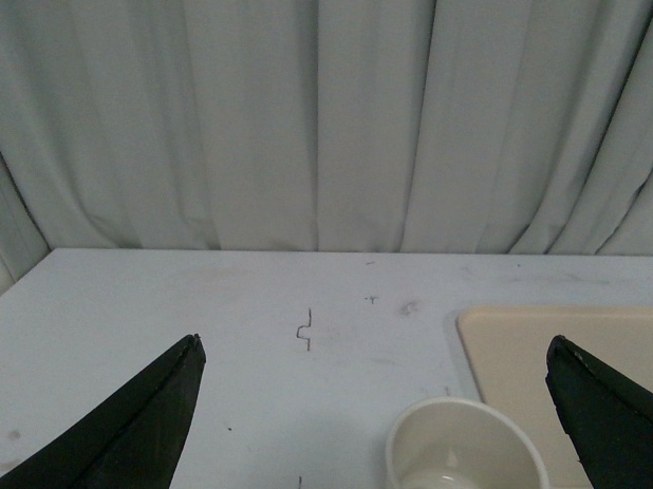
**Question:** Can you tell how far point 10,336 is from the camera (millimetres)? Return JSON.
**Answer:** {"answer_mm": 475}

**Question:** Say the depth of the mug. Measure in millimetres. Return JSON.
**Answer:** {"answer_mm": 317}

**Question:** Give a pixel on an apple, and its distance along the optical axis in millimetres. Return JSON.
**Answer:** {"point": null, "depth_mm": null}

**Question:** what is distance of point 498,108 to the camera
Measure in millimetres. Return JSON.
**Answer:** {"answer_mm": 474}

